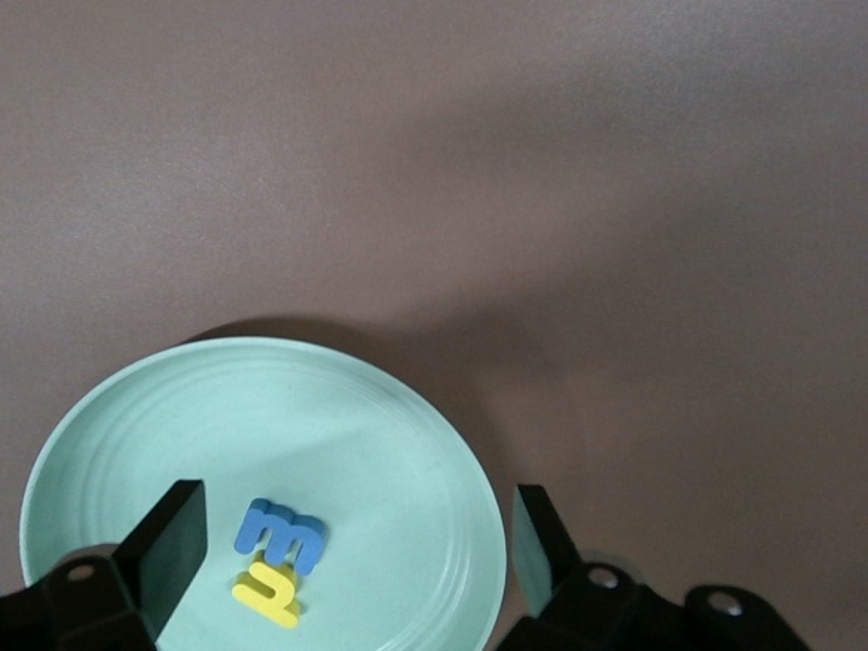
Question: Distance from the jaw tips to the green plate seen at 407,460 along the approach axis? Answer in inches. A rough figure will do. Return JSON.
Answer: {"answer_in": 3}

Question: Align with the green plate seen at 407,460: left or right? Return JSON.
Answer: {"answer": "right"}

